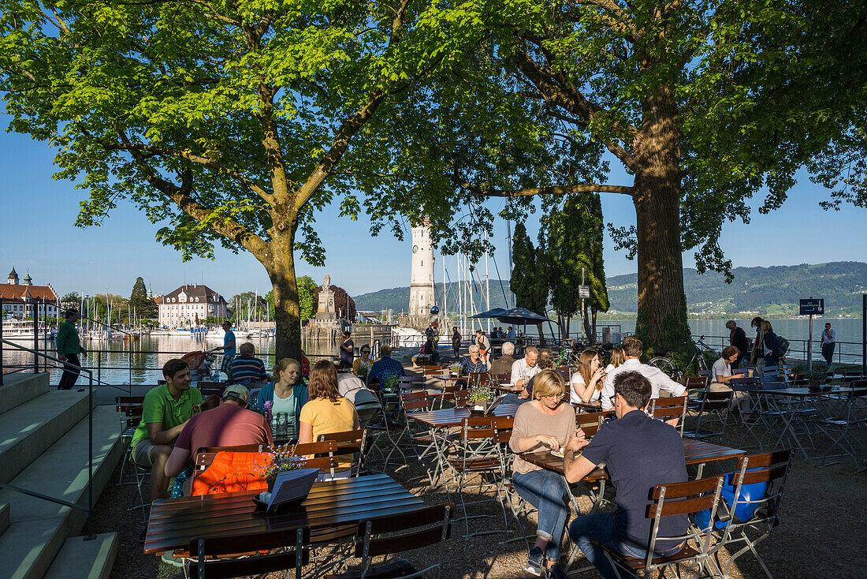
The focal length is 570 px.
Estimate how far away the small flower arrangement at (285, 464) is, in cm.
369.3
